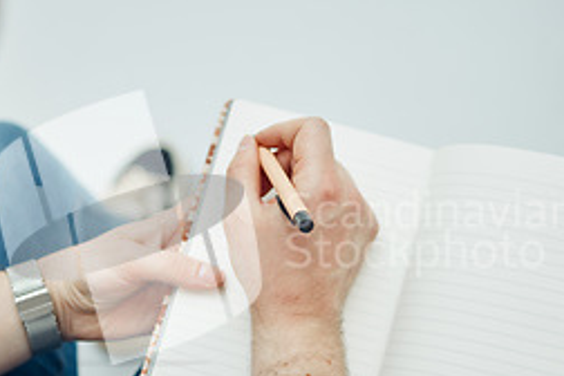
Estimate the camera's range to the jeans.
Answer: 77.8 centimetres.
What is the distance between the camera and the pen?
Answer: 64.9 centimetres.
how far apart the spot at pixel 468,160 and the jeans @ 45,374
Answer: 36.9 centimetres.
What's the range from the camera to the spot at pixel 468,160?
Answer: 67.2 centimetres.
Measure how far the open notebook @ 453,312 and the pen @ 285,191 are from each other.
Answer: 13.7 centimetres.
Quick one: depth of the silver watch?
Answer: 68.3 centimetres.
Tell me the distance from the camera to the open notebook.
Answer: 64.8 centimetres.
